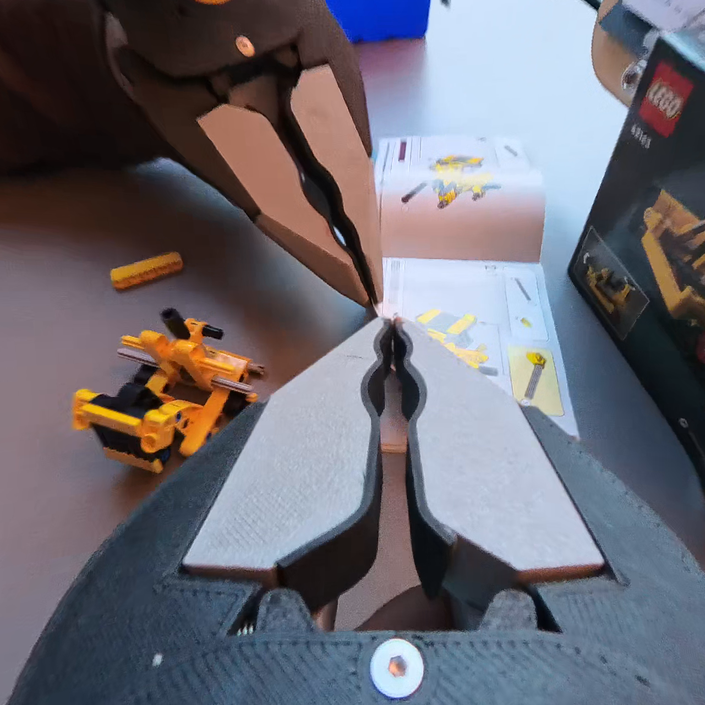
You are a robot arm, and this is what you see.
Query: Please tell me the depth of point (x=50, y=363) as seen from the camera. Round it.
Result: 25 centimeters
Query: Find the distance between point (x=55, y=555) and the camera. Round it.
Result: 19 centimeters
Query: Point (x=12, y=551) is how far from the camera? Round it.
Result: 19 centimeters
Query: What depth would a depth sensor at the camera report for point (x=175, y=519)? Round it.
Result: 7 centimeters
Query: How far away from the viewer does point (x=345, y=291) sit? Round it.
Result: 21 centimeters
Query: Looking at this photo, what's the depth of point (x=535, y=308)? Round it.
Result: 24 centimeters
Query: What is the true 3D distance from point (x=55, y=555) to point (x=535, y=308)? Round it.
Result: 25 centimeters
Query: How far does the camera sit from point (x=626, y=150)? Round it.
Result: 18 centimeters
